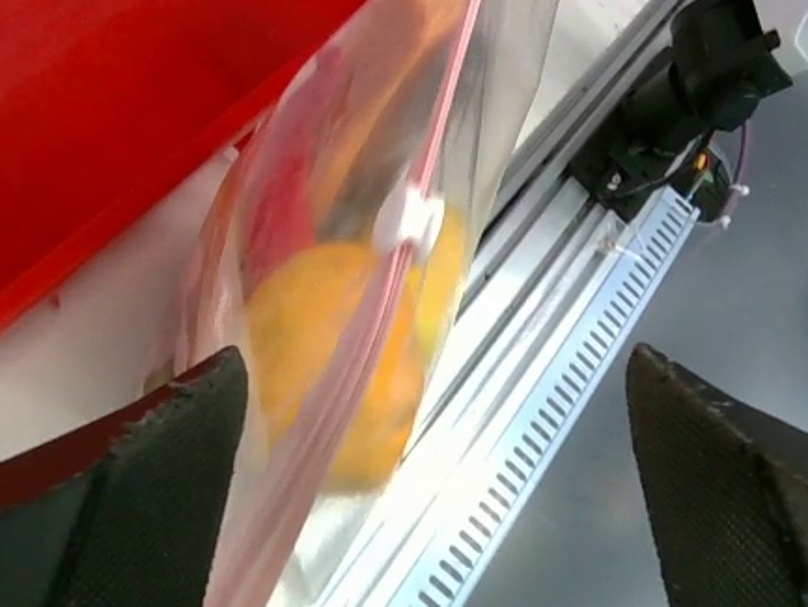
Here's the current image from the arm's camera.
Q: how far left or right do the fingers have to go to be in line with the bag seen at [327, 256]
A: Left: 3.5 cm.
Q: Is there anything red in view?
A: Yes, there is.
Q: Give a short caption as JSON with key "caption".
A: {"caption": "A clear zip bag of colourful items beside a slotted metal rail, seen between gripper fingers"}
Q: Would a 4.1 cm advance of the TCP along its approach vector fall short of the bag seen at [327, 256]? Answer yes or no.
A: Yes.
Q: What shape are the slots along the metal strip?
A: Narrow and elongated
